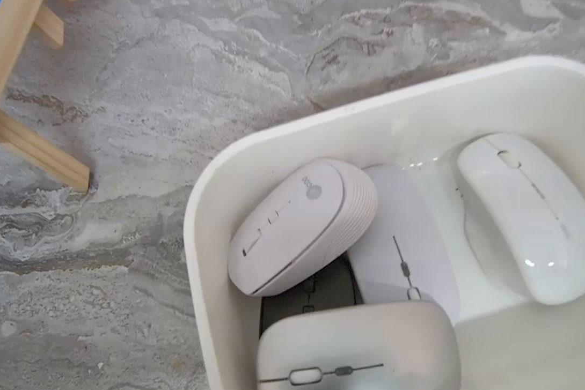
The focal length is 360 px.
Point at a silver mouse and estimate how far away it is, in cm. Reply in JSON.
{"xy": [360, 367], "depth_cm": 16.9}
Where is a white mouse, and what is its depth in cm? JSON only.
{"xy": [317, 213], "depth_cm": 19.2}
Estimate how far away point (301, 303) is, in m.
0.206
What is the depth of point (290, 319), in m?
0.180
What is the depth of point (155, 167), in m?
0.261
